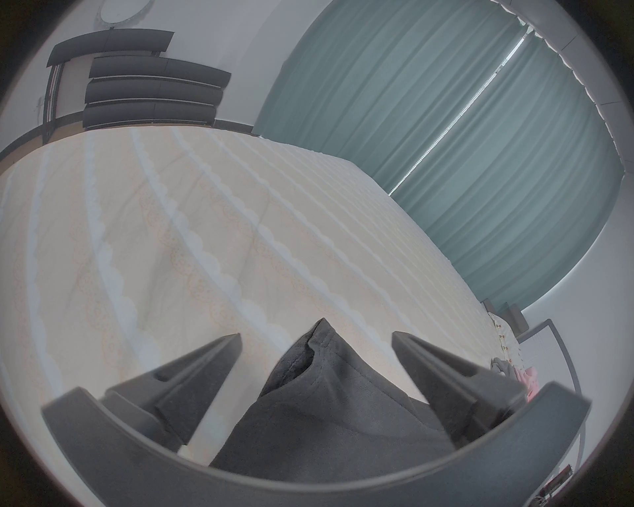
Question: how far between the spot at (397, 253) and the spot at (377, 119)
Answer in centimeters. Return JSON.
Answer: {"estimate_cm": 128.9}

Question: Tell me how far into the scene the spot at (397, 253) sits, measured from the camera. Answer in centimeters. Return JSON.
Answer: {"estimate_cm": 39.7}

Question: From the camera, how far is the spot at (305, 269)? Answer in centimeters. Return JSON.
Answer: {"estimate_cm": 19.1}

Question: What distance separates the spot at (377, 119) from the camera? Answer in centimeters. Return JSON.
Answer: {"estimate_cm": 108.5}

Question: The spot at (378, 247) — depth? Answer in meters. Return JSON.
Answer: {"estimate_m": 0.347}

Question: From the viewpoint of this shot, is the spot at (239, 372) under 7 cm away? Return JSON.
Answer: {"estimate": false}

